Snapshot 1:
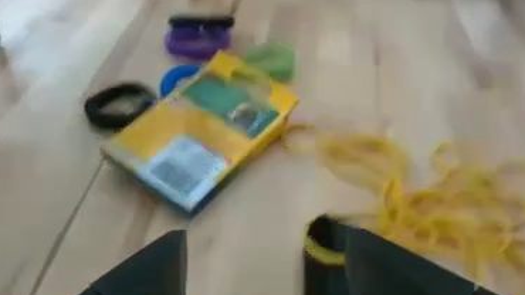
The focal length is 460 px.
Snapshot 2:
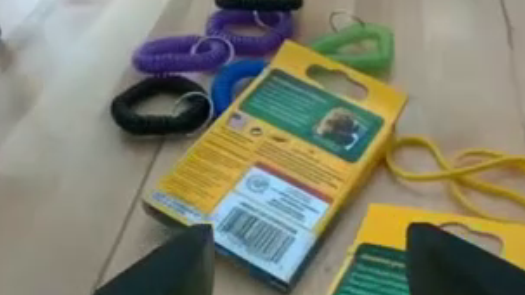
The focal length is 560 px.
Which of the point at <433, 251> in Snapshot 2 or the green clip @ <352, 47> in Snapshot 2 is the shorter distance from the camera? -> the point at <433, 251> in Snapshot 2
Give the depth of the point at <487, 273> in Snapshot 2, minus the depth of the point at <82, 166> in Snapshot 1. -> -198 millimeters
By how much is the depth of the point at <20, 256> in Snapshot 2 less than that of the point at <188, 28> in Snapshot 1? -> 159 millimeters
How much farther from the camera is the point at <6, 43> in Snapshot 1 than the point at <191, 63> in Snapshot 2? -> 81 millimeters
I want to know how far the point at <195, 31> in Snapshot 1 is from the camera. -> 397 millimeters
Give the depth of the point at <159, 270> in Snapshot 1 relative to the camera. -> 79 millimeters
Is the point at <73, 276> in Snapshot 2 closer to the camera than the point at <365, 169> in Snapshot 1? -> yes
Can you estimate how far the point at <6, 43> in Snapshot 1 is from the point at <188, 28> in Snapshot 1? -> 166 millimeters
